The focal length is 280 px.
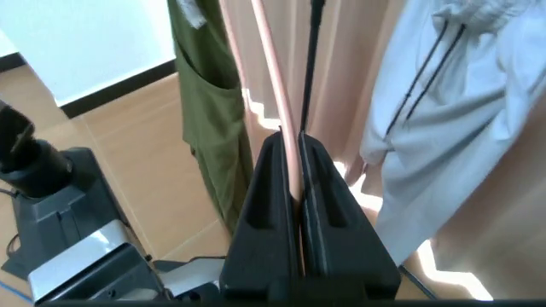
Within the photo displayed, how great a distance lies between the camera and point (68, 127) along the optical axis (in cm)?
152.2

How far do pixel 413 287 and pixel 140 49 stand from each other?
5.878 feet

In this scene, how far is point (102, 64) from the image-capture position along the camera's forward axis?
1527mm

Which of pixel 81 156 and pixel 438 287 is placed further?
pixel 438 287

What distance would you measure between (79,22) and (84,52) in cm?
15.1

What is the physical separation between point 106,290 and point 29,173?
212 mm

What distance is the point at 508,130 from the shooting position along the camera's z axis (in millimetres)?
252

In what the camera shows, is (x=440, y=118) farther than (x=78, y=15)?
No

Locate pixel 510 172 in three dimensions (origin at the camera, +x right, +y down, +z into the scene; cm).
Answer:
(57.5, 4.0, 65.6)

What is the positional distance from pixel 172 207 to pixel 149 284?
842mm

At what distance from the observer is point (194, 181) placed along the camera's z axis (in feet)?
4.176

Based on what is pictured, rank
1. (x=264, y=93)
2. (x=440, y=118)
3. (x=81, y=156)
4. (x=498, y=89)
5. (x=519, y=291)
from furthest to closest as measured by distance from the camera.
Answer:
(x=264, y=93) > (x=519, y=291) > (x=81, y=156) > (x=440, y=118) > (x=498, y=89)

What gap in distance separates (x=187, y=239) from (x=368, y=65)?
940 mm

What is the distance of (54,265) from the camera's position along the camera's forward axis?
1.275 ft

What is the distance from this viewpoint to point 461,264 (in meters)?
0.959

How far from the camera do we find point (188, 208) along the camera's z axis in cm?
119.5

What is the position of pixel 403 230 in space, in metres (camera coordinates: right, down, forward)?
(0.233, 0.132, 0.487)

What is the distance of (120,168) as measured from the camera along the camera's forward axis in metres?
1.343

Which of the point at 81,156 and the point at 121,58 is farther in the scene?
the point at 121,58

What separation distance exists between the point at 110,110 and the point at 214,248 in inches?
42.18

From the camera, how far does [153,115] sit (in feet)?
5.066

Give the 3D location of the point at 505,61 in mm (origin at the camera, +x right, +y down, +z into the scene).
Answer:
(214, -87, 249)

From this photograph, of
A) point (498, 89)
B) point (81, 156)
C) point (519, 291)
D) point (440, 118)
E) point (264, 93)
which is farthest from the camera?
point (264, 93)
